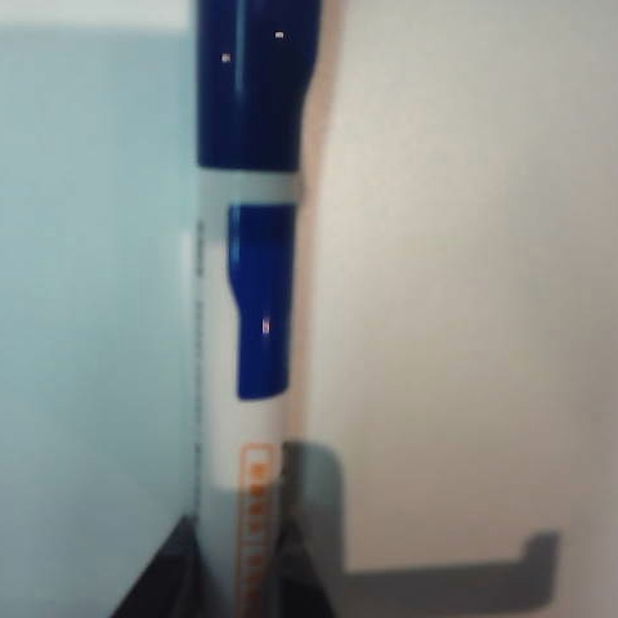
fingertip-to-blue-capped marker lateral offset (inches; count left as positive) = -0.2
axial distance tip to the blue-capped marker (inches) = 0.6
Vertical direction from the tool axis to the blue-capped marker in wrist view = up
